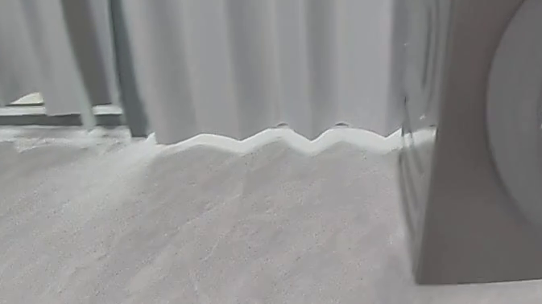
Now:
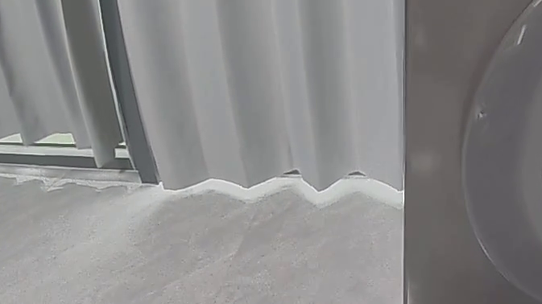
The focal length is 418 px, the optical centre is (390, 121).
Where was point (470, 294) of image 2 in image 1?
[479, 202]
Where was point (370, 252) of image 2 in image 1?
[365, 189]
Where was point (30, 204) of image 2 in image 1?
[14, 164]
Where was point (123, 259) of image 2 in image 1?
[130, 207]
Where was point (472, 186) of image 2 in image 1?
[493, 109]
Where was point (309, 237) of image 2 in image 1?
[307, 179]
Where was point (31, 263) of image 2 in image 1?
[32, 219]
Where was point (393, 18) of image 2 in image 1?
out of view
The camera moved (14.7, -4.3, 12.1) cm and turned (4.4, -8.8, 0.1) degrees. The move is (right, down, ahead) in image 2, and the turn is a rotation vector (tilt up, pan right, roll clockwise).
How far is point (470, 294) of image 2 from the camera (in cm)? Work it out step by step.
In image 1: (479, 202)
Lens distortion: too large to triangulate
Depth by eye ≈ 53.1 cm
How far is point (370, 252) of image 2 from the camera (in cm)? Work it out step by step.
In image 1: (365, 189)
Lens distortion: small
Without the rotation = (365, 189) rotated by (-4.4, 8.8, -0.1) degrees = (430, 223)
Parallax in x = 430 - 370 = 60 px
Pixels from centre = 430 - 390 = 40 px
Depth = (focal length · move right - pixels from centre · move ahead) / parallax = (418 · 14.7 - 40 · 12.1) / 60 = (6144.6 - 484) / 60 = 5660.6 / 60 = 94.3 cm
